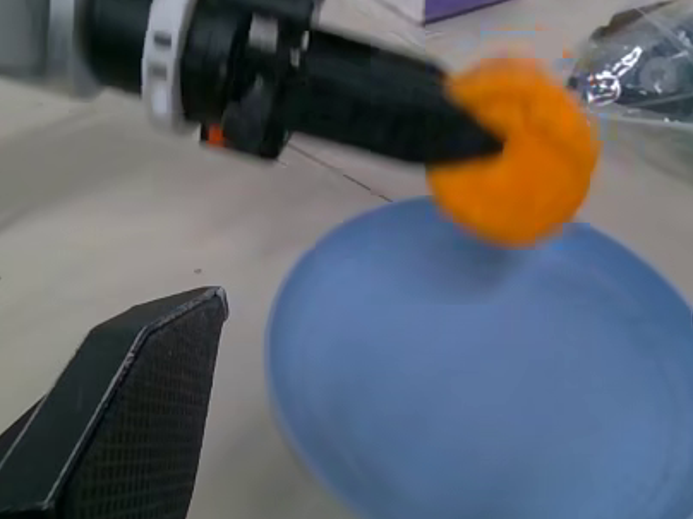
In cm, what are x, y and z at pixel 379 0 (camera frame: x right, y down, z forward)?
(2.9, -22.2, 58.2)

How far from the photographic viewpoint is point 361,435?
10.41 inches

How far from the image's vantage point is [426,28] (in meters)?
0.595

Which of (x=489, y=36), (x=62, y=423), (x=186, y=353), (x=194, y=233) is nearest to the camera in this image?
(x=62, y=423)

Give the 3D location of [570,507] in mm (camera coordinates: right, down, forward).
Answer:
(82, 92, 244)

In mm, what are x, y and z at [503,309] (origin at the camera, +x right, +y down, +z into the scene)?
(77, 24, 329)

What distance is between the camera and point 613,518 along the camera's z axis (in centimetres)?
23.9

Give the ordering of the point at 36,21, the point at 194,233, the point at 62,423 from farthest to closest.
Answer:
1. the point at 194,233
2. the point at 36,21
3. the point at 62,423

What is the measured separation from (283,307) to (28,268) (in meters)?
0.128

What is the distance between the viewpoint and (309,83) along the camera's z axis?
0.239m

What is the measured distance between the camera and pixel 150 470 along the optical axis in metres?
0.073

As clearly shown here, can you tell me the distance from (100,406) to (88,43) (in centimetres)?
20.5

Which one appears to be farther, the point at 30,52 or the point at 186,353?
the point at 30,52

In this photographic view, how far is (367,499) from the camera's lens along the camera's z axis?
24.0 cm

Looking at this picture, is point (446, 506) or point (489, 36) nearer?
point (446, 506)

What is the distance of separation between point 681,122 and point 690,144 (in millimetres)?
16

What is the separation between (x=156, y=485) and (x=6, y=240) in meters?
0.307

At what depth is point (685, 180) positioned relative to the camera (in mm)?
442

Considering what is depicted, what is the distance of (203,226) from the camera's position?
360 mm

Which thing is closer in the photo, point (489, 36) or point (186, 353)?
point (186, 353)

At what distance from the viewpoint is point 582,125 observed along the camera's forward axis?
0.849ft

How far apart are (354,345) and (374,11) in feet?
1.279

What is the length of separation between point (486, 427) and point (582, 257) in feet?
0.374
